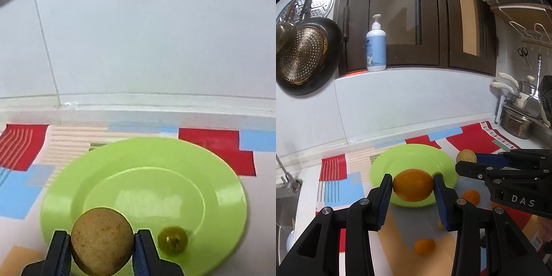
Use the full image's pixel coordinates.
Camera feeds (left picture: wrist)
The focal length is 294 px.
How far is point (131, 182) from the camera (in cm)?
34.8
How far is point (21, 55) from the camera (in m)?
0.425
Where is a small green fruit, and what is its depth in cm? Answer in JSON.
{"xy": [172, 238], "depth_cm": 24.5}
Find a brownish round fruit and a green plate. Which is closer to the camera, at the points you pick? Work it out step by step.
Brownish round fruit: at (102, 248), depth: about 10.5 cm
Green plate: at (221, 185), depth: about 30.3 cm
Compare the depths: 10.5 < 30.3
Answer: brownish round fruit
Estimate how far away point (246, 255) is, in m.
0.245
